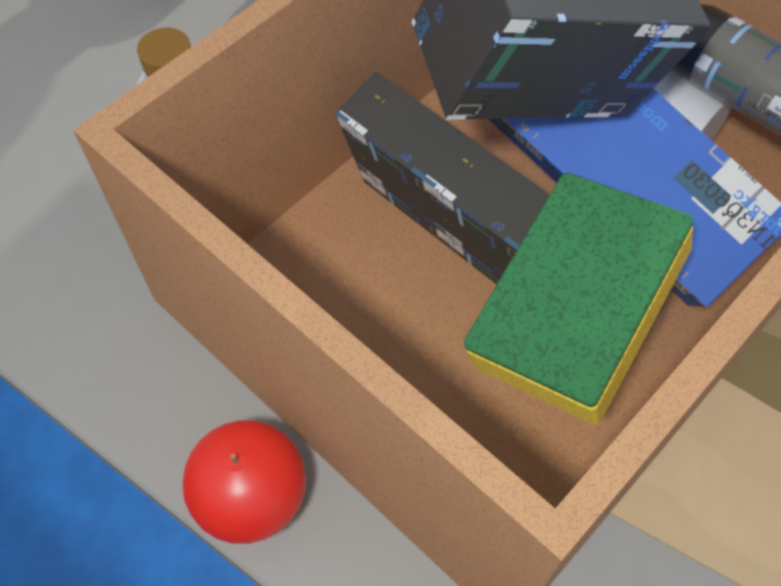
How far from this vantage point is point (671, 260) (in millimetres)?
431

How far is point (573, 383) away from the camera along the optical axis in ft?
1.364

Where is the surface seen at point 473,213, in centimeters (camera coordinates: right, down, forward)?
(4.7, -4.5, 50.2)

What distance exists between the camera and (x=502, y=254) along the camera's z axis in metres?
0.518

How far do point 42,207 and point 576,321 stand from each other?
1.273ft

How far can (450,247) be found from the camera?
0.594m

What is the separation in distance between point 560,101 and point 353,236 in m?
0.187

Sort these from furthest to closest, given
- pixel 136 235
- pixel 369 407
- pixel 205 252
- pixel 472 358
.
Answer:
pixel 136 235
pixel 472 358
pixel 205 252
pixel 369 407

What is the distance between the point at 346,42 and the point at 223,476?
0.265m

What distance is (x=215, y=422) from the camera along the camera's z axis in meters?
0.540

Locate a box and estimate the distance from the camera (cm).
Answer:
[553,54], 42.7 cm

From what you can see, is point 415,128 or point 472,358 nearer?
point 472,358

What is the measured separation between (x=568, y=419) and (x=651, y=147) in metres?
0.167

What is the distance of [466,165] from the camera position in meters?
0.513

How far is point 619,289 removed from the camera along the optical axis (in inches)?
16.95

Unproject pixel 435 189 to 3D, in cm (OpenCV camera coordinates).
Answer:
(2.6, -5.9, 51.2)

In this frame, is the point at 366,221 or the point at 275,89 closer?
the point at 275,89

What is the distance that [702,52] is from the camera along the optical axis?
1.787 ft
